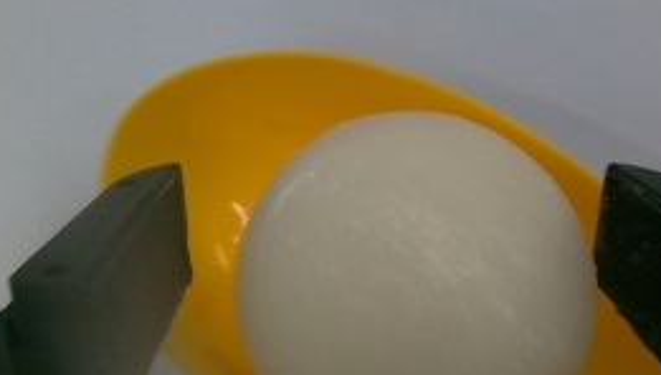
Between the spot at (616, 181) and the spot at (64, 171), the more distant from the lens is the spot at (64, 171).
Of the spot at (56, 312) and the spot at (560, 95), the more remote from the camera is the spot at (560, 95).
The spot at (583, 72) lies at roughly 0.17 meters from the camera.
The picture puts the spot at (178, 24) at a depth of 0.19 meters.
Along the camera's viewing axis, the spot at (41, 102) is 0.18 meters out.
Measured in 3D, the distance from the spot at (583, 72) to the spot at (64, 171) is 0.17 meters.
